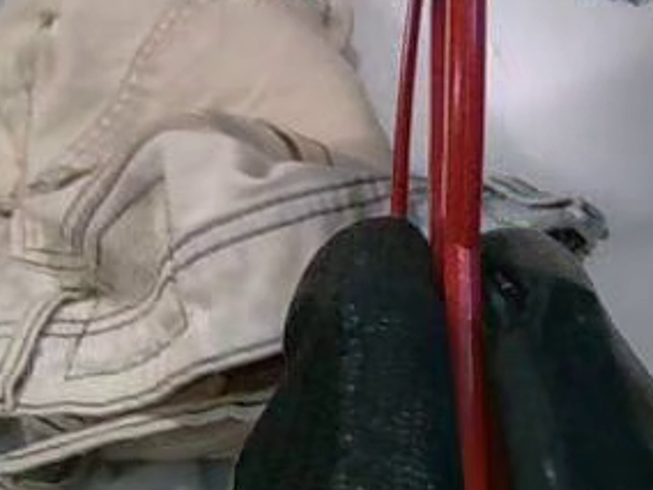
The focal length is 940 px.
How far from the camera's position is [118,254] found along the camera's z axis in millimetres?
277

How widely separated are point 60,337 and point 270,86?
111 mm

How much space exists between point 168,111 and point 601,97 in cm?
15.5

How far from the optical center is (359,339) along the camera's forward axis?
68mm

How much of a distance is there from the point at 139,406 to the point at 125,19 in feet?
0.614

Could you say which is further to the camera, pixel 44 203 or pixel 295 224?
pixel 44 203

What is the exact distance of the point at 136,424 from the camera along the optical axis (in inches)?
10.05

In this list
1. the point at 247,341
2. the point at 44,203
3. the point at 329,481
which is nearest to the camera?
the point at 329,481

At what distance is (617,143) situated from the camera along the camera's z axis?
1.013 ft

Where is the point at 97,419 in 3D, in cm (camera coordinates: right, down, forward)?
(-6.4, 4.9, 27.1)

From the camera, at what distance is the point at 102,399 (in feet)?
0.880

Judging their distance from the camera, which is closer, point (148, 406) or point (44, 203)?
point (148, 406)

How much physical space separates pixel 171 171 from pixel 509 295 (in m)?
0.178

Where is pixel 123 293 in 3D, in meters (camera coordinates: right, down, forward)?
(-0.062, 0.015, 0.289)

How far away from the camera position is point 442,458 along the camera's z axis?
2.40 inches

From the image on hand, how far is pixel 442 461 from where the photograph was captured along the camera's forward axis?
2.39 inches

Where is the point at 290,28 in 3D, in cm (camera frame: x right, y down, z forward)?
(-1.3, -8.2, 35.2)

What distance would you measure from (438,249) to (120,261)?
0.209 metres

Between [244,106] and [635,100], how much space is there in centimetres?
13.5

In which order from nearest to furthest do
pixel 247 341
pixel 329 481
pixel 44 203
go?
pixel 329 481 < pixel 247 341 < pixel 44 203

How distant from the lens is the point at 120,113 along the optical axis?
0.352 m

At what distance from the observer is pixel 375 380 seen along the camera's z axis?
0.211ft
